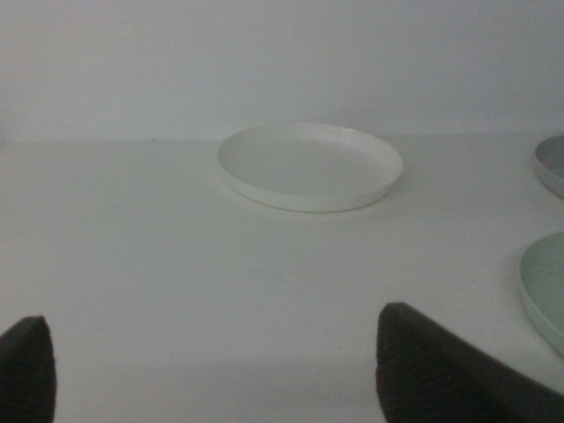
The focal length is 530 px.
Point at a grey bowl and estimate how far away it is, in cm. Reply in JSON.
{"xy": [562, 162], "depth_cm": 57.0}
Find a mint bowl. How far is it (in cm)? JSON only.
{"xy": [556, 288], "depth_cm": 38.0}
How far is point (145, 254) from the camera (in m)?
0.434
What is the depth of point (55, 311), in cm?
37.4
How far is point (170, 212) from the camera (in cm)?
49.4
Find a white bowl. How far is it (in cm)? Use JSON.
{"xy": [309, 166], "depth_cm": 56.4}
